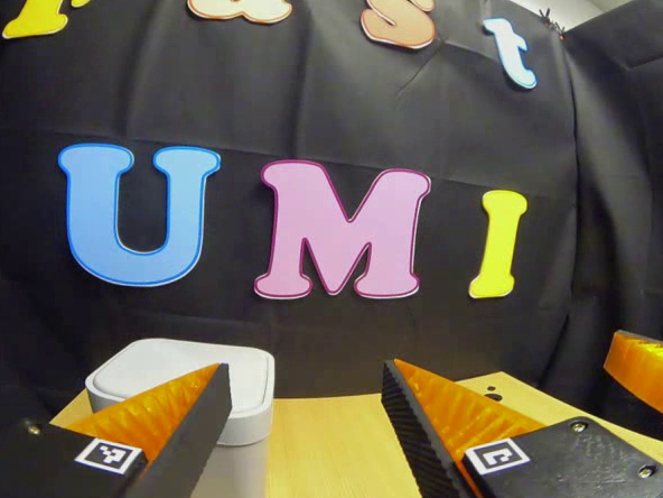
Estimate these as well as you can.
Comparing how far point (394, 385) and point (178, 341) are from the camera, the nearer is point (394, 385).
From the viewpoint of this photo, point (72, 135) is 21.9 in away.
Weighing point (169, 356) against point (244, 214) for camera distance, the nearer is point (169, 356).
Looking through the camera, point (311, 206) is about 27.5 in away.
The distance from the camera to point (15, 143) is 20.3 in.
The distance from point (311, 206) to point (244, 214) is 5.3 in.
